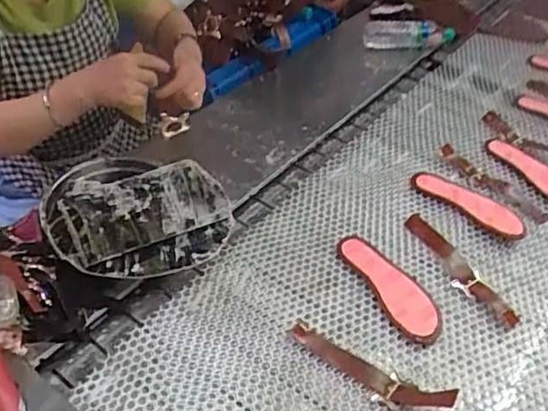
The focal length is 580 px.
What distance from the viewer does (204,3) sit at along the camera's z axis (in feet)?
4.14

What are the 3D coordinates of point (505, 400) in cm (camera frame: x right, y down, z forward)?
(32.4, 27.3, 81.4)

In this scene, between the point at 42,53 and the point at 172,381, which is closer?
the point at 172,381

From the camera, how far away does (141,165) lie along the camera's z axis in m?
0.95

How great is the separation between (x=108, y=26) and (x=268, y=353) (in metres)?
0.68

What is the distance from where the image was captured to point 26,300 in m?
0.80

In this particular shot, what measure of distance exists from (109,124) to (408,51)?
75.7 cm

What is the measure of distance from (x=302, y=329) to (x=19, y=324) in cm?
40.2

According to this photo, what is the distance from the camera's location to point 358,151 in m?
1.18

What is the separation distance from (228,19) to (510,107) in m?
0.67

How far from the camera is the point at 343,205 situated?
105.9 centimetres

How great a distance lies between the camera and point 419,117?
128.1 cm

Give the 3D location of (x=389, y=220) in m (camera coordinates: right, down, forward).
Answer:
(0.207, 0.027, 1.044)

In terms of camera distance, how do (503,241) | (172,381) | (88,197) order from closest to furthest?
1. (172,381)
2. (88,197)
3. (503,241)

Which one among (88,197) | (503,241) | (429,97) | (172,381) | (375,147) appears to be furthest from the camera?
(429,97)

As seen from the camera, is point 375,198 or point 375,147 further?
point 375,147

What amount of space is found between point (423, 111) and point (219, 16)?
0.50 metres

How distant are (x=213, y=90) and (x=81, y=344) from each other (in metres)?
0.61

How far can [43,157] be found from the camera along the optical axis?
115.7cm

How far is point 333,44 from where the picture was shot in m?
1.44

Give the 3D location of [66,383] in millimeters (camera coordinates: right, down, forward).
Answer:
(-291, 250, 807)

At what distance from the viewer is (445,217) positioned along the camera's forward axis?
1.04 metres

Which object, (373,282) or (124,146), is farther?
(124,146)
